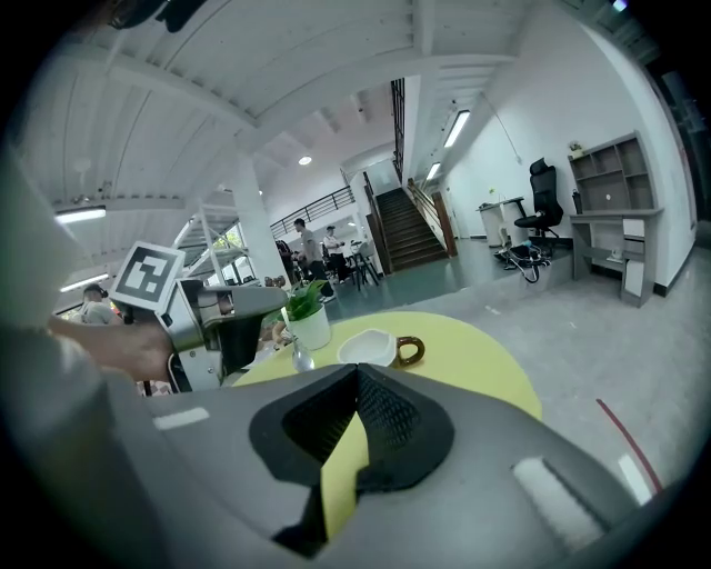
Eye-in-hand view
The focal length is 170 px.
Prompt: Which is more close to camera, the white cup at x=371, y=349 or the spot at pixel x=441, y=292?
Response: white cup at x=371, y=349

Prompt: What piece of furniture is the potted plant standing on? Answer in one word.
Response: Table

Prompt: Distance of the spot at pixel x=384, y=408 from camera < 0.4 feet? Yes or no?
Response: yes

Prompt: Check: the spot at pixel x=222, y=310 nearer than 1 foot to camera? Yes or no?
Response: yes

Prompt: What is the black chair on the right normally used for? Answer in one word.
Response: Sitting

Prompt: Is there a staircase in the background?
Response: Yes, a staircase leads up at the back of the room.

Prompt: how far apart the white cup at x=371, y=349 and the spot at pixel x=240, y=173
I need it in feet. Digits only.
Response: 7.4

